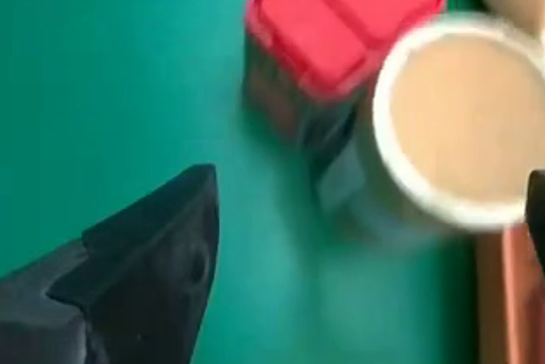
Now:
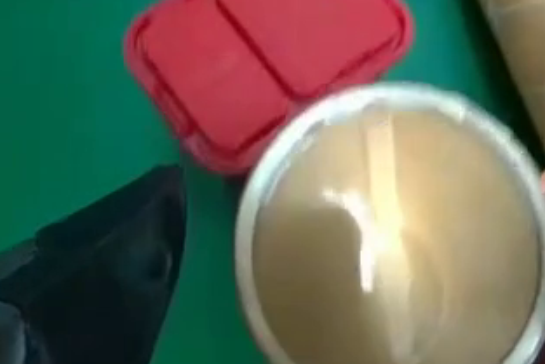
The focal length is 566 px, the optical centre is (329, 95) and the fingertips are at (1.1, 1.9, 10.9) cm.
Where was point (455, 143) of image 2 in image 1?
[501, 60]
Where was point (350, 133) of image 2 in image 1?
[432, 56]
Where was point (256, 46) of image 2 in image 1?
[341, 8]
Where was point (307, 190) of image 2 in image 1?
[406, 92]
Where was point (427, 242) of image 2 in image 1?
[486, 131]
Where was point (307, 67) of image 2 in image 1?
[379, 19]
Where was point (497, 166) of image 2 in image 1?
[530, 73]
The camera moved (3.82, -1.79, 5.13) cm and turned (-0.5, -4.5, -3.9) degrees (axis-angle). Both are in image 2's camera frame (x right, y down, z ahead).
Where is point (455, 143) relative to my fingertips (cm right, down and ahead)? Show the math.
In image 1: (501, 60)
Lens distortion: small
Corrected for the turn = (501, 60) rotated by (0.5, 4.5, 3.9) degrees = (553, 68)
Disparity in x = 553 - 455 = 98 px
Pixels from centre = 553 - 329 = 224 px
Depth = (focal length × move right - pixels from centre × move ahead) / disparity = (566 × 3.82 - 224 × 5.13) / 98 = (2162.12 - 1149.12) / 98 = 1013 / 98 = 10.3 cm
Right of the camera = (x - centre x) × depth / focal length = (455 - 329) × 10.3 / 566 = 2.3 cm
Down from the camera = (y - centre y) × depth / focal length = (143 - 95) × 10.3 / 566 = 0.9 cm
From the fingertips = (right, down, depth) - fingertips = (2.3, 0.9, 10.3) - (1.1, 1.9, 10.9) = (1.2, -1.0, -0.6) cm
If I closed now, would that point be between the fingertips? maybe
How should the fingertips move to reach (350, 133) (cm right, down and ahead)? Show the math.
In image 1: (432, 56)
Lens distortion: small
Corrected for the turn = (432, 56) rotated by (0.5, 4.5, 3.9) degrees = (481, 59)
Disparity in x = 481 - 350 = 131 px
Pixels from centre = 481 - 329 = 152 px
Depth = (focal length × move right - pixels from centre × move ahead) / disparity = (566 × 3.82 - 152 × 5.13) / 131 = (2162.12 - 779.76) / 131 = 1382.36 / 131 = 10.6 cm
Right of the camera = (x - centre x) × depth / focal length = (350 - 329) × 10.6 / 566 = 0.4 cm
Down from the camera = (y - centre y) × depth / focal length = (133 - 95) × 10.6 / 566 = 0.7 cm
From the fingertips = (right, down, depth) - fingertips = (0.4, 0.7, 10.6) - (1.1, 1.9, 10.9) = (-0.7, -1.2, -0.3) cm
If I closed now, would that point be between the fingertips? maybe
